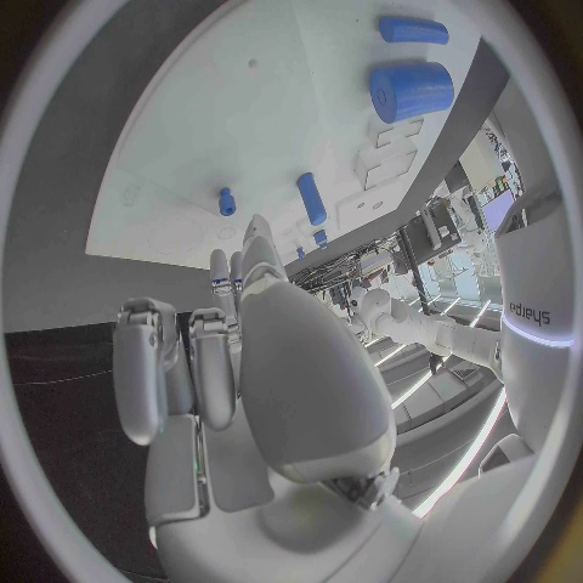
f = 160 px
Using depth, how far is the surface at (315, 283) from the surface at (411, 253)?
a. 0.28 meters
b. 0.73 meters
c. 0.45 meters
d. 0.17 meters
c

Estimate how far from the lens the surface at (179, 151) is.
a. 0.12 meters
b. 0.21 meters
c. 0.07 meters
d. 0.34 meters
c

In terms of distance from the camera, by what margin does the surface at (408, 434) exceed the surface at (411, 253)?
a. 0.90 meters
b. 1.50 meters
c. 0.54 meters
b

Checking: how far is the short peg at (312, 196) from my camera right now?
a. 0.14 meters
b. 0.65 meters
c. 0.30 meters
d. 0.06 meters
a

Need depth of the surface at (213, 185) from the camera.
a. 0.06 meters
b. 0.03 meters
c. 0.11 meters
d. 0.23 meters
c

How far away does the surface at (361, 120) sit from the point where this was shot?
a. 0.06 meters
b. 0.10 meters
b

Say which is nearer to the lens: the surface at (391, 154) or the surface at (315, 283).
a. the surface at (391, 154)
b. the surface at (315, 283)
a

